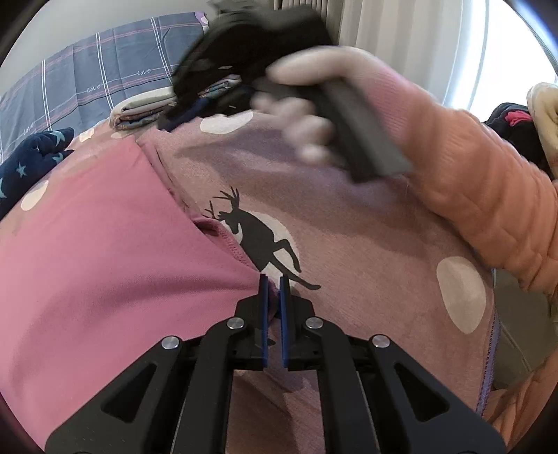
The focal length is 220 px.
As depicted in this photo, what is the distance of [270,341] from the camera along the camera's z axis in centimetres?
10.1

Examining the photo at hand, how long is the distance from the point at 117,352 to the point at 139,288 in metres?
0.042

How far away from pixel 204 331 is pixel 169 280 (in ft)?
0.116

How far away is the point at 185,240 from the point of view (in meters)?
0.130

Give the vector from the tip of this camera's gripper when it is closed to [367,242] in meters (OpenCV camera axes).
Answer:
(0.067, -0.023, 0.017)

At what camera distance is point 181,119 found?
0.185 meters

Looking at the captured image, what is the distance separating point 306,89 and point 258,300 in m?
0.125

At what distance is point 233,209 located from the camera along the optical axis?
0.161m

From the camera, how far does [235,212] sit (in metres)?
0.160

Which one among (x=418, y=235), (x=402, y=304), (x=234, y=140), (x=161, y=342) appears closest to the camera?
(x=161, y=342)

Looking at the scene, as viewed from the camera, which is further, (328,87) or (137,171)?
(137,171)

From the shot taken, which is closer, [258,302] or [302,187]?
[258,302]

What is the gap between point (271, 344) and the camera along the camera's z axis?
0.327ft

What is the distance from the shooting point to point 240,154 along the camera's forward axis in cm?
20.0

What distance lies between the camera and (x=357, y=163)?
113 mm

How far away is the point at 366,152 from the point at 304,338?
0.100m

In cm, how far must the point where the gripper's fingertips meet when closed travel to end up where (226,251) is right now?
3.7

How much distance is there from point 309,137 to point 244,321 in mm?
108

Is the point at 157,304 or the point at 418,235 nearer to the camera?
the point at 157,304

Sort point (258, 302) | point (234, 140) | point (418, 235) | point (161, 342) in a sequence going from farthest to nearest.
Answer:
point (234, 140), point (418, 235), point (258, 302), point (161, 342)

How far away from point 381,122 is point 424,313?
12.4 centimetres

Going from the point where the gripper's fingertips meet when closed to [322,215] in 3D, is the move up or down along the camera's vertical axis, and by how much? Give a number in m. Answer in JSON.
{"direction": "up", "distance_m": 0.043}

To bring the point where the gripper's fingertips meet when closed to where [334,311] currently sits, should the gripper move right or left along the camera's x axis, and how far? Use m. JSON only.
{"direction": "right", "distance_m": 0.033}

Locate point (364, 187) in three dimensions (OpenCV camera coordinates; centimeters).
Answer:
(8.1, -3.6, 18.5)

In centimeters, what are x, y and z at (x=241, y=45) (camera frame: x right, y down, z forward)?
(-2.3, -11.8, 10.1)

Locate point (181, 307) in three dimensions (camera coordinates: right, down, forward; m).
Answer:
(-0.052, 0.044, 0.104)

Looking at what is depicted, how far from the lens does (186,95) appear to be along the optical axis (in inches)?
5.85
